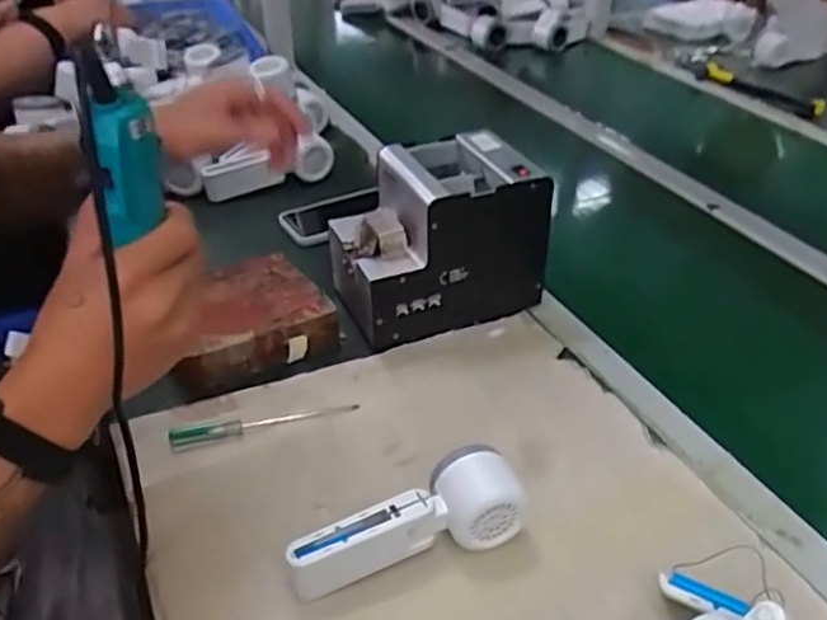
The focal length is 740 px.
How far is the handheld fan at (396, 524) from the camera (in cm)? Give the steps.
Opposite edges: (286, 563), (521, 485)
Actual size parallel to the image plane ≈ 16.9 cm
Size in pixels = sqrt((521 - 286)^2 + (563 - 485)^2) = 248 px
Distance = focal length * actual size / size in pixels = 740 * 16.9 / 248 = 50.4 cm
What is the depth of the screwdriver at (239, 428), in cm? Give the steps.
Opposite edges: (168, 441), (357, 409)
Actual size parallel to the image plane ≈ 15.9 cm
Size in pixels = sqrt((357 - 168)^2 + (441 - 409)^2) = 192 px
Distance = focal length * actual size / size in pixels = 740 * 15.9 / 192 = 61.3 cm
